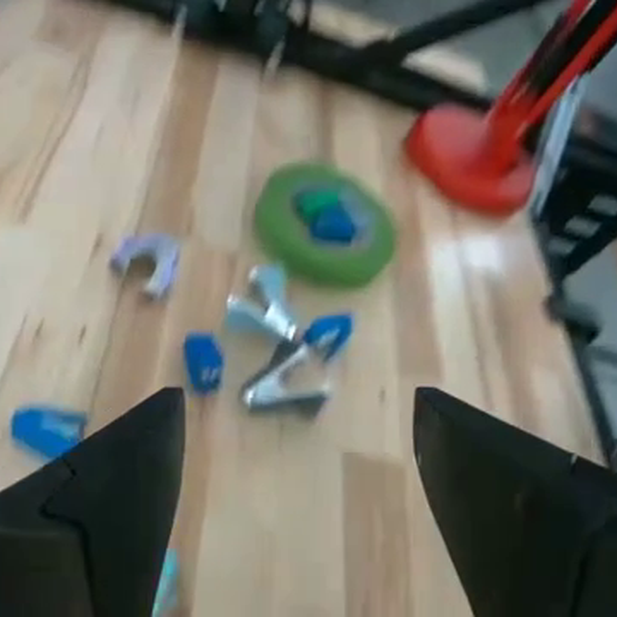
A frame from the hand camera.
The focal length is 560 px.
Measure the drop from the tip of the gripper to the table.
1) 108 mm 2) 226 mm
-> 2) 226 mm
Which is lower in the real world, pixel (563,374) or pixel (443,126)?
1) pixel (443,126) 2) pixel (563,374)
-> 2) pixel (563,374)
